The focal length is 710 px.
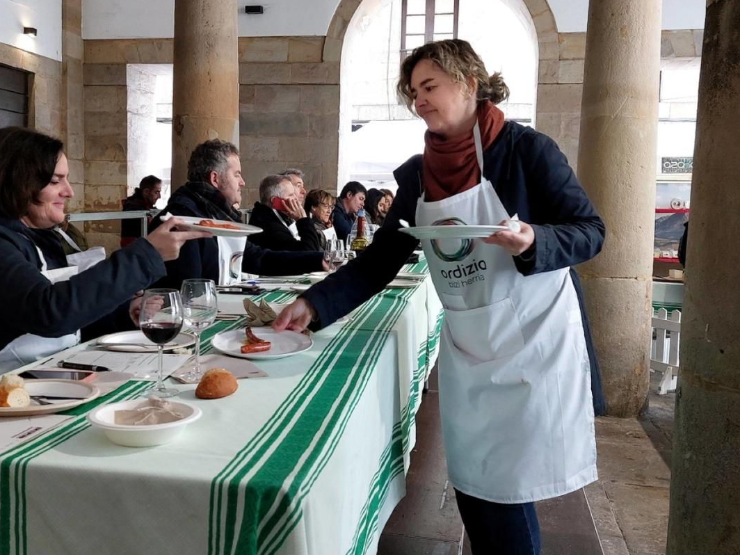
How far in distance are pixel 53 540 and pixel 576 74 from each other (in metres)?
9.45

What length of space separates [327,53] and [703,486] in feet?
29.8

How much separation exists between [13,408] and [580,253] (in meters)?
1.46

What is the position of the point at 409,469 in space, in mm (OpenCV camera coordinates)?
(216, 1060, 3953)

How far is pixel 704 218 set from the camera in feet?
5.46

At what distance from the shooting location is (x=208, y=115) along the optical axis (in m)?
6.14

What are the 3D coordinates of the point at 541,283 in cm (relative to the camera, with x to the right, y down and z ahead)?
(50, 2, 210)

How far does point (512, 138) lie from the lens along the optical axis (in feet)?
6.91

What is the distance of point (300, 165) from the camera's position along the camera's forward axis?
1015 cm

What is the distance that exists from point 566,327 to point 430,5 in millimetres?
18913

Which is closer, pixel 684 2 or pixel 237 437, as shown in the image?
pixel 237 437

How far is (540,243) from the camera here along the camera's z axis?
6.18 ft

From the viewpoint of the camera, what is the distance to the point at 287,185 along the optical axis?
602 centimetres

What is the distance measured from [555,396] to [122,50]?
10095 millimetres

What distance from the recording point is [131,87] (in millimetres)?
10707

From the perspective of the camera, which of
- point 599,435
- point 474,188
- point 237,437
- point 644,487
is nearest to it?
point 237,437

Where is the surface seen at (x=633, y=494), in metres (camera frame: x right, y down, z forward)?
(1.43, 1.18, 3.93)

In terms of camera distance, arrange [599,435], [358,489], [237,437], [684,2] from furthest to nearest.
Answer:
[684,2]
[599,435]
[358,489]
[237,437]

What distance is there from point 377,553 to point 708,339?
1795 millimetres

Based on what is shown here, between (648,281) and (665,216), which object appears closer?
(648,281)

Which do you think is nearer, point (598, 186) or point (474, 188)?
point (474, 188)

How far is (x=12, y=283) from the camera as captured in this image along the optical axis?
1861 millimetres

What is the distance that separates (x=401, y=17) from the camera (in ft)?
64.6
